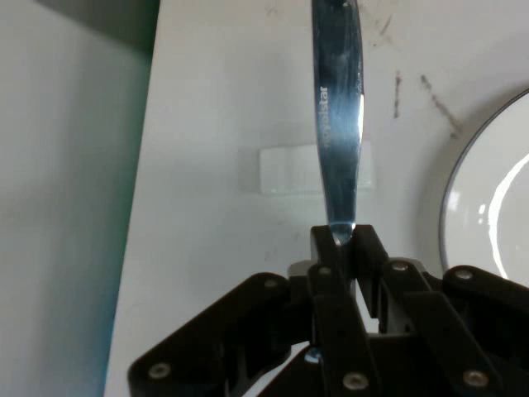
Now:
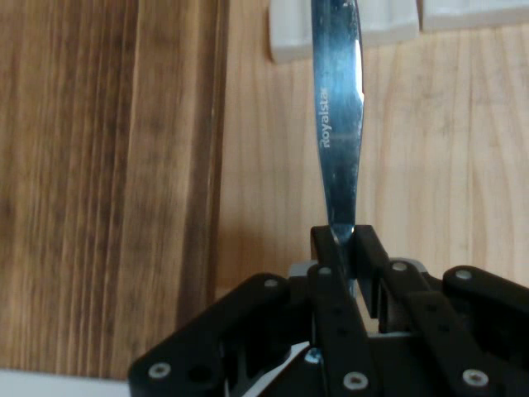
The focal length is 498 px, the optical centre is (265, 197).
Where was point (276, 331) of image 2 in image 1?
moved
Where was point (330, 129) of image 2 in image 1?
moved
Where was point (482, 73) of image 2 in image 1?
out of view
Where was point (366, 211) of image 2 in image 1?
out of view
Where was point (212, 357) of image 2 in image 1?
on the gripper
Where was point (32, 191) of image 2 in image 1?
out of view
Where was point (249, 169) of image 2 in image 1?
out of view
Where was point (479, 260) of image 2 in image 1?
out of view
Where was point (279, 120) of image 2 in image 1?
out of view
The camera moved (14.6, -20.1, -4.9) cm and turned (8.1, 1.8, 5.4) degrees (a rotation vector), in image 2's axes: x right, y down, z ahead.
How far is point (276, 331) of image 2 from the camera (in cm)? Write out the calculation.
In image 1: it moved, so can't triangulate
Estimated depth ≈ 14.1 cm
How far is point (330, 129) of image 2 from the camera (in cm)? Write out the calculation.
In image 1: it moved, so can't triangulate
Estimated depth ≈ 18.4 cm
